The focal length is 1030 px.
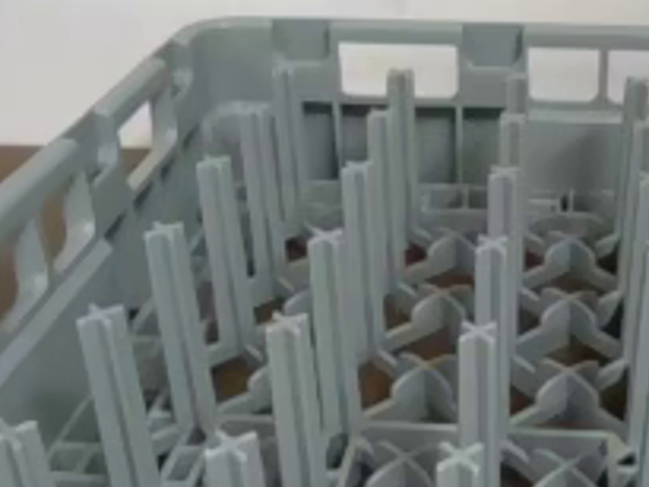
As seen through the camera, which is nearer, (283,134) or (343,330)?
(343,330)

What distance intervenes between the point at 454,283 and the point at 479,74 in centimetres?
11.4

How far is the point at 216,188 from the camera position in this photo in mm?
400

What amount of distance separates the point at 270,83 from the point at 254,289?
13.1 centimetres

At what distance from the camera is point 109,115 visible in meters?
0.424

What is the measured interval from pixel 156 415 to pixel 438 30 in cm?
23.8

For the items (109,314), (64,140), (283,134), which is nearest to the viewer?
(109,314)

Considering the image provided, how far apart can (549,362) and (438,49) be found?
224mm

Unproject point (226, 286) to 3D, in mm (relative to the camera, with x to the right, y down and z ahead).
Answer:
(-37, 17, 421)

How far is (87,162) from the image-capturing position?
409 mm

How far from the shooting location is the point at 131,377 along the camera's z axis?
1.065 ft

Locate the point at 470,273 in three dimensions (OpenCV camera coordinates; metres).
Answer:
(0.068, 0.014, 0.473)

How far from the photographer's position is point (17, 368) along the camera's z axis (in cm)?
35.2

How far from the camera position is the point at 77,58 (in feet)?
2.117

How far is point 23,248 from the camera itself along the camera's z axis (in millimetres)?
370

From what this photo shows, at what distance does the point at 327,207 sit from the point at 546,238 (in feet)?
0.398

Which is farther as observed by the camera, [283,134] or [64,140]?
[283,134]

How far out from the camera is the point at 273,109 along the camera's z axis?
0.544m

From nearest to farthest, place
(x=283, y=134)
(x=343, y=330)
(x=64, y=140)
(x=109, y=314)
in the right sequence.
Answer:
(x=109, y=314), (x=343, y=330), (x=64, y=140), (x=283, y=134)

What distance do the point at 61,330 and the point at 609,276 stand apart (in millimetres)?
230

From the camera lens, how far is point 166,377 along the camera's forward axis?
41.3 cm

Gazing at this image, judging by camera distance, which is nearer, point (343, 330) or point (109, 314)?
point (109, 314)

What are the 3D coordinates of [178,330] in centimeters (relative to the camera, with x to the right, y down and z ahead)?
(-4.8, 3.0, 37.0)
